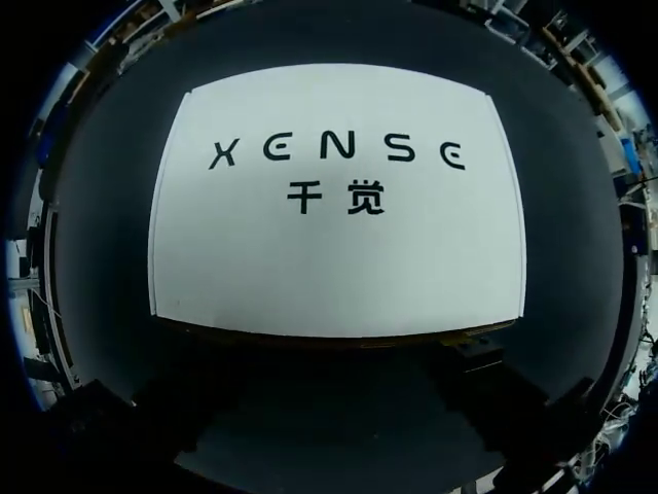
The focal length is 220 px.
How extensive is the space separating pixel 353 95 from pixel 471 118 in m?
0.070

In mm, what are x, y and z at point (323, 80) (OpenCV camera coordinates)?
(-8, -94, 90)

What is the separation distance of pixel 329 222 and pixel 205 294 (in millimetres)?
66

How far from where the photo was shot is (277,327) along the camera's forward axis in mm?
83

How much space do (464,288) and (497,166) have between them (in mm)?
71

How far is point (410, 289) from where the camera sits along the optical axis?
8.5 cm

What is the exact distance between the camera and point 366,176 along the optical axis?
88 millimetres

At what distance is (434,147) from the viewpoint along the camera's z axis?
89 millimetres

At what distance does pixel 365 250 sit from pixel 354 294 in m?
0.018

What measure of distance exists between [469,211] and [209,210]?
4.83 inches

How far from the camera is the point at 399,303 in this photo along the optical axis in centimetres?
8.5

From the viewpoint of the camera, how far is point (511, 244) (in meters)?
0.087

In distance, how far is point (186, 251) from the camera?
87 mm

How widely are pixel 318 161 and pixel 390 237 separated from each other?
0.148ft

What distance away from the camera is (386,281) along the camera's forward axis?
0.086 meters

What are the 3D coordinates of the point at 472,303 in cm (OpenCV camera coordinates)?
(6.2, 2.3, 8.5)

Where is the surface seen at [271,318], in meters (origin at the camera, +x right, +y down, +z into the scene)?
(-0.027, 0.026, 0.084)

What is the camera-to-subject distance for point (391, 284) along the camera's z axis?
0.086 meters
